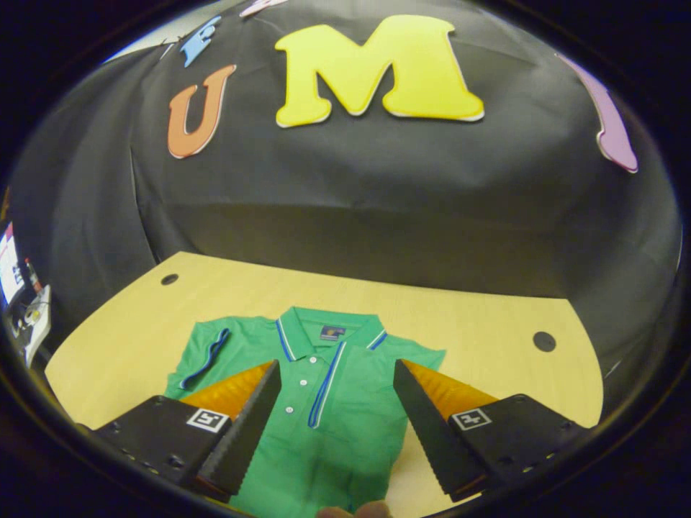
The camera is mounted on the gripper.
In this picture, how far from the camera is pixel (381, 367)? I need it in mm. No need to be exact. Answer in JSON.
=> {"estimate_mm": 278}
ok so pixel (363, 371) and pixel (426, 172), which one is further away from the camera in this shot
Answer in JSON.
=> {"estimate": "pixel (426, 172)"}
Pixel (312, 177) and pixel (189, 240): which one is nearer to the camera? Answer in JSON.
=> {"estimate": "pixel (312, 177)"}
